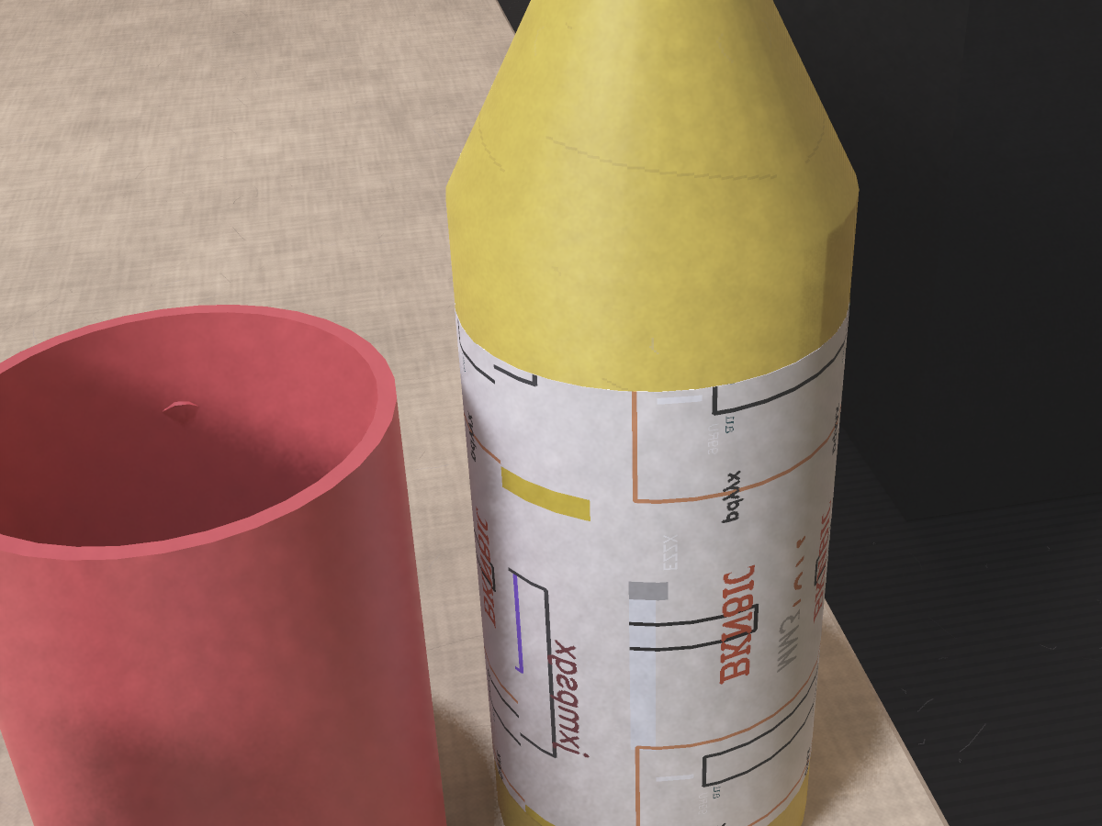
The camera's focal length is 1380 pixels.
Query: Are the camera and the mug at (221, 621) separated by more than 40 centimeters? Write 1 for yes and 0 for no.
Result: 0
Query: Which one is more in the foreground, pixel (585, 256) or pixel (1059, 252)?
Result: Pixel (585, 256).
Query: In terms of distance from the camera, does pixel (731, 750) exceed pixel (705, 189)? Write 1 for yes and 0 for no.
Result: 1
Query: Of the two, pixel (314, 468) and pixel (458, 180), which one is farther back?
Result: Pixel (314, 468).
Query: Estimate how far from the lens pixel (672, 610) is. (in centimetres)
Result: Roughly 23.1 centimeters.
